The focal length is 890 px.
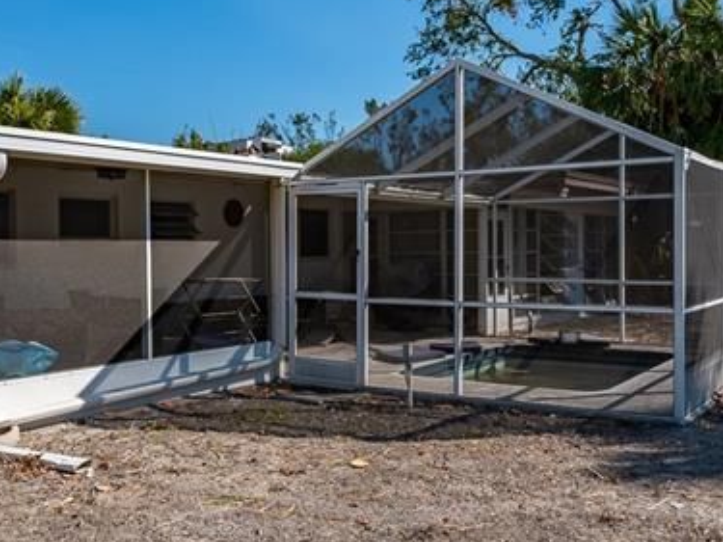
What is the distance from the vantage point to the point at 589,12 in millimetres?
20080

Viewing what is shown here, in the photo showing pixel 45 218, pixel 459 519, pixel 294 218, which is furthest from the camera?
pixel 294 218

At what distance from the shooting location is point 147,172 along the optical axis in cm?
807

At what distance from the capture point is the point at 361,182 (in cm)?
868

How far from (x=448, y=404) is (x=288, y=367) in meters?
2.00

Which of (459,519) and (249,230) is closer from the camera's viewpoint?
(459,519)

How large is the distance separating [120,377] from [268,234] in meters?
2.25

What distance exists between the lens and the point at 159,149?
7.70 m

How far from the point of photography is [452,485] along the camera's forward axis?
224 inches

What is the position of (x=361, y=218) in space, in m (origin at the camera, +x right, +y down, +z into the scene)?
(0.01, -0.53, 8.62)

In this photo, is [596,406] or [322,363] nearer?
[596,406]

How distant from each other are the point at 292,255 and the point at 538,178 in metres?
3.61

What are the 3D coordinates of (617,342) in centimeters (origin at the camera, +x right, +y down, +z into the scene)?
(365, 96, 1265)

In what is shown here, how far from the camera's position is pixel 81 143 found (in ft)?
23.3

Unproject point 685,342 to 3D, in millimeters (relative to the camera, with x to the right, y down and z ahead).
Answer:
(2549, 535, 6997)

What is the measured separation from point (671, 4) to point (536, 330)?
378 inches

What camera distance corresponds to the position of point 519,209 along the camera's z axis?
45.9 feet

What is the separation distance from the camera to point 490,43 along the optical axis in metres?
20.9

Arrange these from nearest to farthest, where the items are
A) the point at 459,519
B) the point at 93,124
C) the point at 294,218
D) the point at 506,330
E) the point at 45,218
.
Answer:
the point at 459,519 < the point at 45,218 < the point at 294,218 < the point at 506,330 < the point at 93,124

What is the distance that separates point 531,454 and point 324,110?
32.4 meters

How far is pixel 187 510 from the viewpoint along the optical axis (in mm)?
5210

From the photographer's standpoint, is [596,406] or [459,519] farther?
[596,406]

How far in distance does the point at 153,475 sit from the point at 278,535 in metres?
1.48
